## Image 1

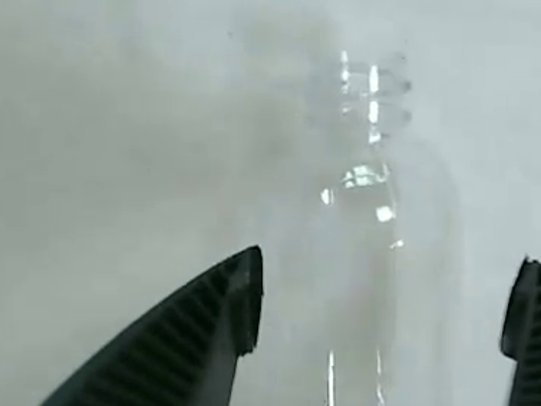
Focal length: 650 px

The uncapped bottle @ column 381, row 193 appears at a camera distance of 16 cm.
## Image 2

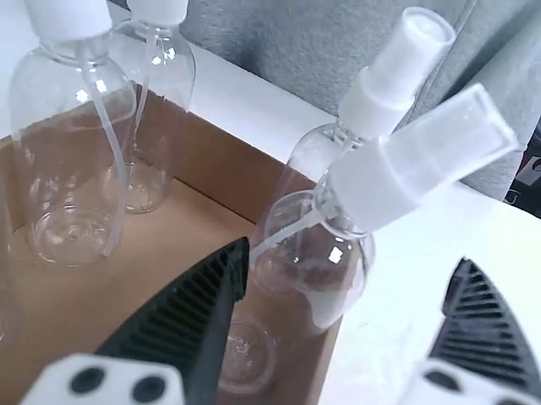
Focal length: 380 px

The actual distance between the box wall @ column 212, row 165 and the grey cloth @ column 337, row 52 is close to 19 cm.
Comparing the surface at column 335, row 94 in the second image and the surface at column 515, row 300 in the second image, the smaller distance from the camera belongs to the surface at column 515, row 300 in the second image.
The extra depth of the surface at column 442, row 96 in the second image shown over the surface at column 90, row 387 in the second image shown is 31 cm.
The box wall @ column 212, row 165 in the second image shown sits 25 cm from the camera.
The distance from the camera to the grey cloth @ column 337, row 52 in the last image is 36 cm.
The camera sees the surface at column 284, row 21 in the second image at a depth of 36 cm.
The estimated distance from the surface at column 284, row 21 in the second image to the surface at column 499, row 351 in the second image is 34 cm.
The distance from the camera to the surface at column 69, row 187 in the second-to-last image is 15 cm.
